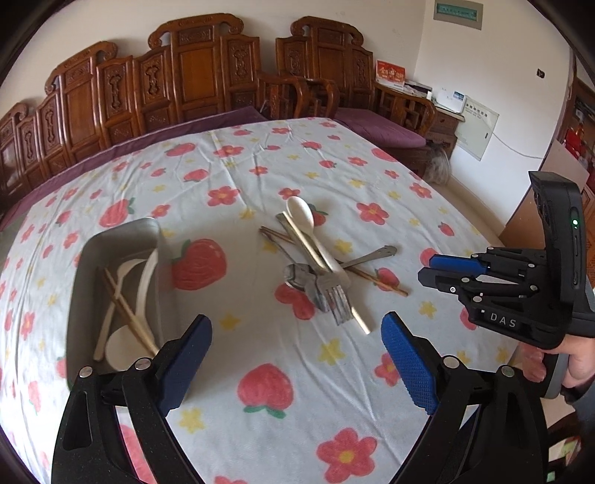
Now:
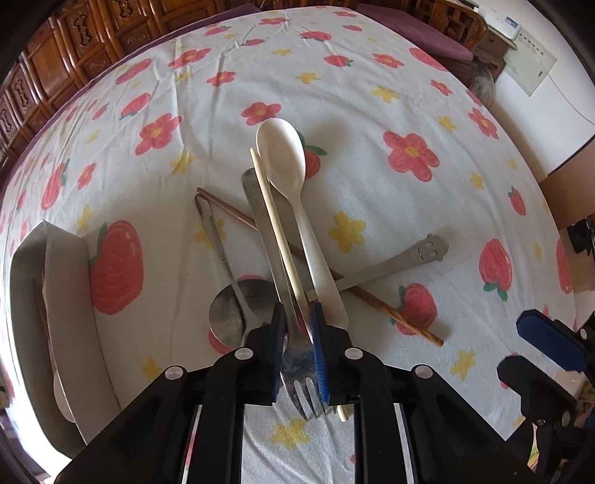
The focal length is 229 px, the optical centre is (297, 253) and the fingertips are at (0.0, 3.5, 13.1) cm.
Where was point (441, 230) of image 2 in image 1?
[392, 244]
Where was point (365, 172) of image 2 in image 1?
[349, 222]
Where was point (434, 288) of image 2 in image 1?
[394, 270]
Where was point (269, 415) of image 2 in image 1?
[315, 339]
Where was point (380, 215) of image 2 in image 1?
[358, 240]
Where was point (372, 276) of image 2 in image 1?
[358, 261]
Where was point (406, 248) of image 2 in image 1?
[374, 251]
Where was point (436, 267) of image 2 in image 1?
[392, 259]
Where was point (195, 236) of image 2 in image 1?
[263, 248]
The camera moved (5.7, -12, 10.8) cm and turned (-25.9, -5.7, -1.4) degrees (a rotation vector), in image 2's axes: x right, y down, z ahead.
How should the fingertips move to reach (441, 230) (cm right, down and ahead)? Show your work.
In image 1: (392, 244)
Lens distortion: large, but it mostly cancels out here
Without the rotation = (392, 244) rotated by (25.9, 5.7, 1.4) degrees = (437, 130)
Parallax in y = 130 - 230 = -100 px
Pixels from centre = 130 - 253 = -123 px
Depth = (focal length · move down - pixels from centre · move ahead) / parallax = (229 · (-12) - (-123) · 10.8) / (-100) = (-2748 - (-1328.4)) / (-100) = -1419.6 / (-100) = 14.2 cm
Right of the camera ≈ 10.4 cm
Down from the camera ≈ -1.7 cm
From the fingertips = (right, down, depth) - fingertips = (10.4, -1.7, 14.2) - (0.0, 3.5, 13.1) = (10.4, -5.2, 1.1) cm
If I closed now, would that point be between the fingertips? no
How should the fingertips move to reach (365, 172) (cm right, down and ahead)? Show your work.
In image 1: (349, 222)
Lens distortion: small
Without the rotation = (349, 222) rotated by (25.9, 5.7, 1.4) degrees = (389, 100)
Parallax in y = 100 - 172 = -72 px
Pixels from centre = 100 - 253 = -153 px
Depth = (focal length · move down - pixels from centre · move ahead) / parallax = (229 · (-12) - (-153) · 10.8) / (-72) = (-2748 - (-1652.4)) / (-72) = -1095.6 / (-72) = 15.2 cm
Right of the camera ≈ 4.9 cm
Down from the camera ≈ -5.8 cm
From the fingertips = (right, down, depth) - fingertips = (4.9, -5.8, 15.2) - (0.0, 3.5, 13.1) = (4.9, -9.3, 2.1) cm
If I closed now, would that point be between the fingertips? no
